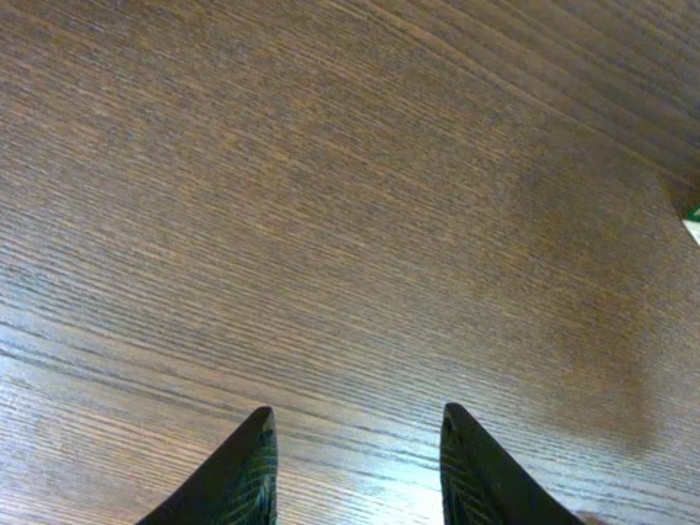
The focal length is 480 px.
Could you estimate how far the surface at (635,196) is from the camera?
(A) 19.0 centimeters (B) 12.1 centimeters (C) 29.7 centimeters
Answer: A
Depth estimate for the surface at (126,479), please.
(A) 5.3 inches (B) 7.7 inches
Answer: B
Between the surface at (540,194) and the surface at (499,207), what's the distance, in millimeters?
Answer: 17 millimeters
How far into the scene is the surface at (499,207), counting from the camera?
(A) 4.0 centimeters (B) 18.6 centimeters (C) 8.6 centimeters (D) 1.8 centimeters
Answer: B
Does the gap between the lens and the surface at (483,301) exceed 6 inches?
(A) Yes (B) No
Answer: A
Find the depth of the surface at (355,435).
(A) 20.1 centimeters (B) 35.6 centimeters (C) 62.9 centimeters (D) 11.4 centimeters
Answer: A
